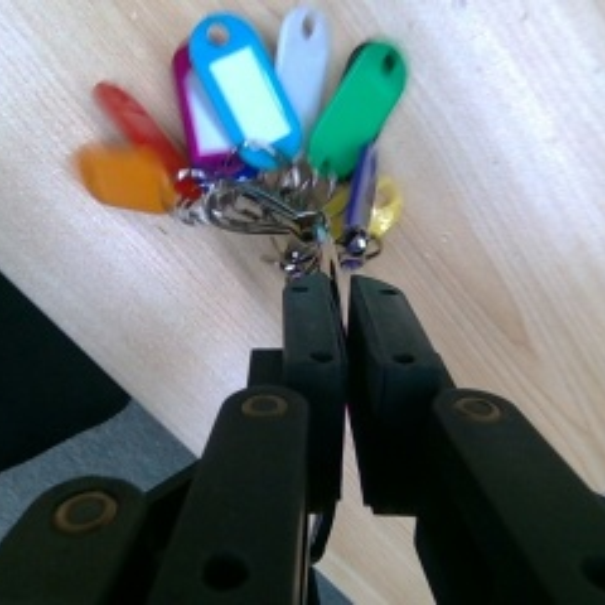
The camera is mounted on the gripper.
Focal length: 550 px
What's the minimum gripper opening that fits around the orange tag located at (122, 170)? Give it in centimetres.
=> About 1.9 centimetres, judging by the image.
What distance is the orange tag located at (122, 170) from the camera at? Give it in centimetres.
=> 18.1 centimetres or so.
